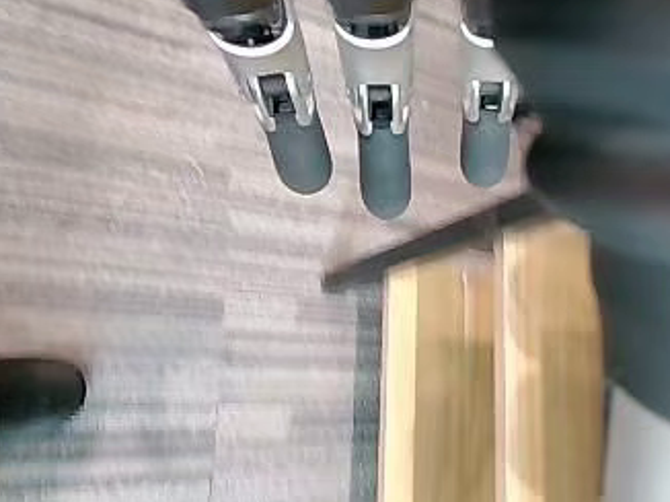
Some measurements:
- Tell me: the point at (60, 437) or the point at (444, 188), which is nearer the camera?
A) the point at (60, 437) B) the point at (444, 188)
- A
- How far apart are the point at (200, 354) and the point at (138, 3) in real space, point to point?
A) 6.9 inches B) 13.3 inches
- B
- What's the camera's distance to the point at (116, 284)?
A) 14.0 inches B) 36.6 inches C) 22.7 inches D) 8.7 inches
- C
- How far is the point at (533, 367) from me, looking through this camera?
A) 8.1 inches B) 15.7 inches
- B
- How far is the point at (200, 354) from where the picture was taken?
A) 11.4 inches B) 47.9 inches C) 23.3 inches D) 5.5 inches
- C
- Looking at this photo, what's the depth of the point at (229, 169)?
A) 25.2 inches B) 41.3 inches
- A
